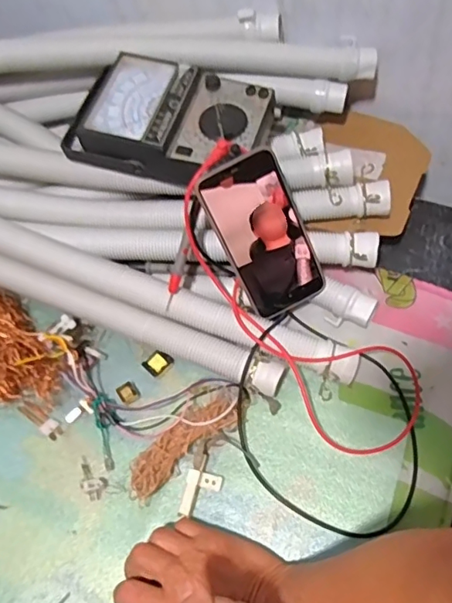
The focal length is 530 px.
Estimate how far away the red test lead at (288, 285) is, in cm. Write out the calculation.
Endpoints: (205, 158), (394, 447)
Actual size ≈ 32.3 cm
Size in the image = √((394 - 205)² + (447 - 158)²) = 345 px
Distance from the camera = focal length × actual size / size in the image = 530 × 32.3 / 345 = 49.6 cm
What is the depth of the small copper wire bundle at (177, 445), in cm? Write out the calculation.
Endpoints: (130, 485), (231, 398)
Actual size ≈ 12.0 cm
Size in the image = √((231 - 130)² + (485 - 398)²) = 133 px
Distance from the camera = focal length × actual size / size in the image = 530 × 12.0 / 133 = 47.8 cm
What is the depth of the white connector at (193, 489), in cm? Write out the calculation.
Endpoints: (198, 470), (186, 517)
Actual size ≈ 4.2 cm
Size in the image = √((198 - 186)² + (517 - 470)²) = 49 px
Distance from the camera = focal length × actual size / size in the image = 530 × 4.2 / 49 = 45.4 cm
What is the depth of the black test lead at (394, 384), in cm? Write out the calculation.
Endpoints: (240, 388), (415, 491)
Actual size ≈ 18.3 cm
Size in the image = √((415 - 240)² + (491 - 388)²) = 203 px
Distance from the camera = focal length × actual size / size in the image = 530 × 18.3 / 203 = 47.8 cm
